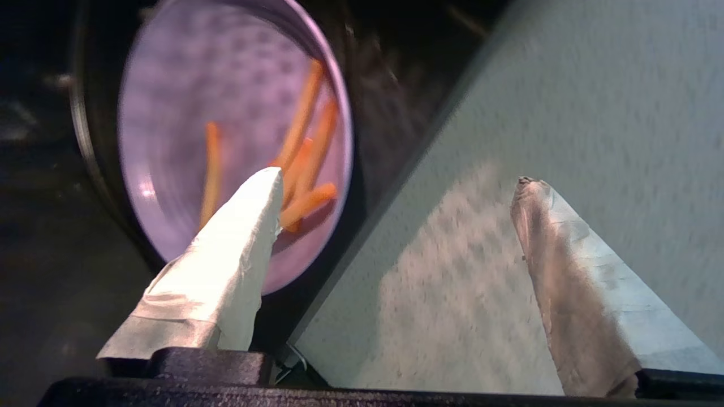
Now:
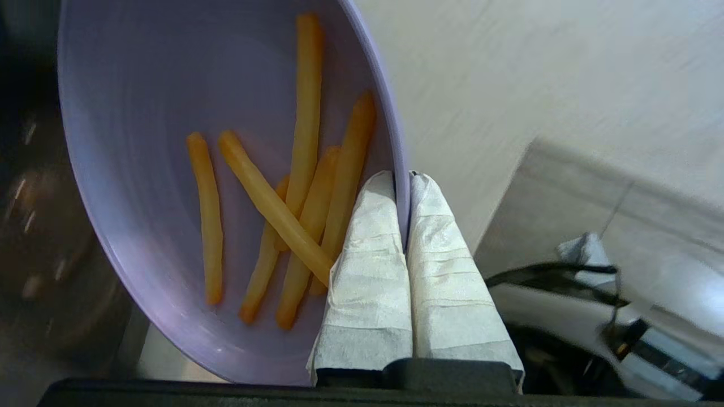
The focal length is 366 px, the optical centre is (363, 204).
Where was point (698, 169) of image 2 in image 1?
out of view
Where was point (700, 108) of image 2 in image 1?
out of view
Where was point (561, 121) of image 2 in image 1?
out of view
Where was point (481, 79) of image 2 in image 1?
out of view
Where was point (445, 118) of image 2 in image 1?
out of view
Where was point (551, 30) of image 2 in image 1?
out of view
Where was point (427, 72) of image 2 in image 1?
out of view
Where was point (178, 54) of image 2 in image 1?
out of view
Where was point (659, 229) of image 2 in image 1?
out of view
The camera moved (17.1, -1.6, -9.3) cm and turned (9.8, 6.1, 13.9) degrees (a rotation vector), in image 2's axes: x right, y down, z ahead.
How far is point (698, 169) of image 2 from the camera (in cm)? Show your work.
Same point in image 1: out of view, so can't triangulate
Depth ~ 24.4 cm
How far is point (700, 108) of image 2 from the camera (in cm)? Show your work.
Same point in image 1: out of view, so can't triangulate
Depth ~ 24.0 cm
